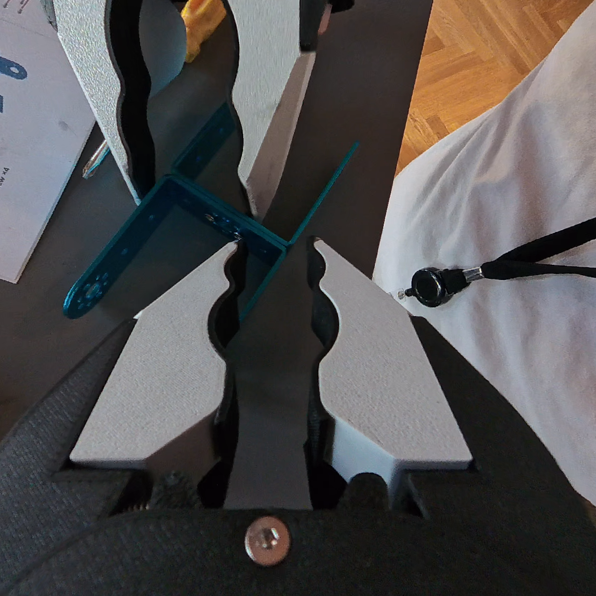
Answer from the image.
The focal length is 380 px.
> Tell me the distance between the camera and the point at (x=112, y=326). Write numbers in words.
six inches
> quick check: the point at (x=229, y=151) or the point at (x=584, y=566) closer to cam?
the point at (x=584, y=566)
> Give me the depth of the point at (x=68, y=162). Write numbers in words.
six inches
> Find the distance between the point at (x=411, y=41) and the camera. Write numbers in words.
eight inches
> From where this photo was taken, how far away is the point at (x=119, y=213)? Write numbers in words.
six inches
> How far does the camera sit from the point at (x=242, y=261)? Write numbers in words.
five inches
